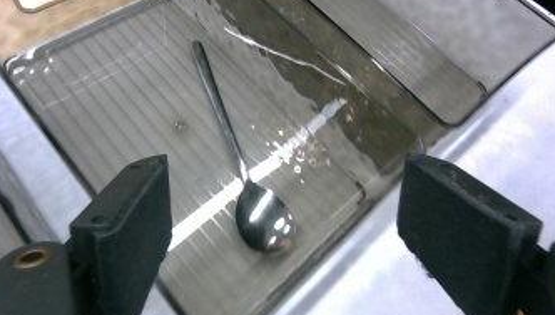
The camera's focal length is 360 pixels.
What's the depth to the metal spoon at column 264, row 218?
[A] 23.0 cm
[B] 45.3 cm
[A]
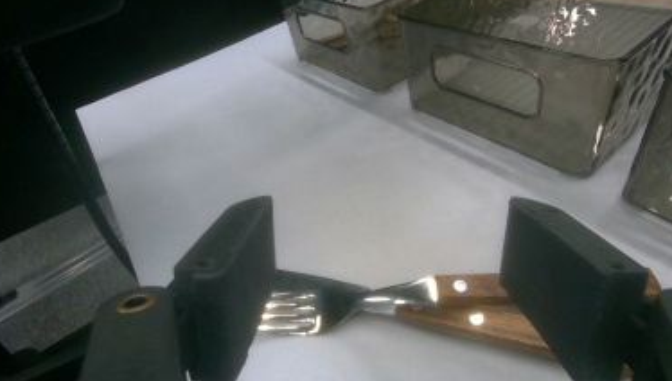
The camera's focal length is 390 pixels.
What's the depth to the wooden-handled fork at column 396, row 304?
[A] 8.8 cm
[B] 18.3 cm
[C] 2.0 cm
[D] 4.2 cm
[B]
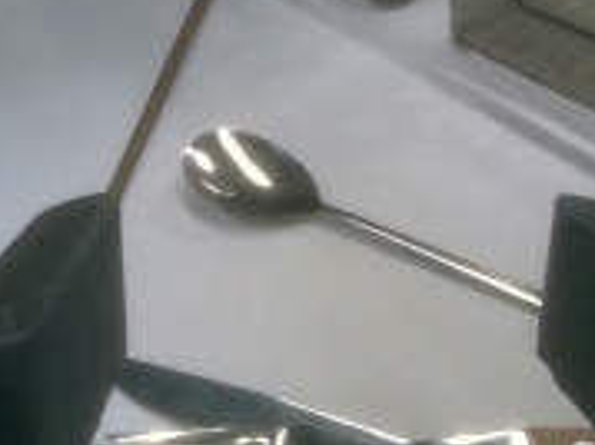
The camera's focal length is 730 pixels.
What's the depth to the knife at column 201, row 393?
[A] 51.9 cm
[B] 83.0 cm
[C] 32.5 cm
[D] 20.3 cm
[D]
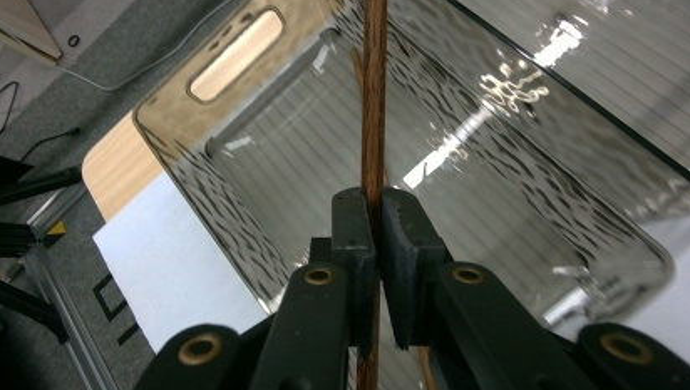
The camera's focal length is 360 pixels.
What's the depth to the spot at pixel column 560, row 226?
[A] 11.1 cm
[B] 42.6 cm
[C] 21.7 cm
[C]
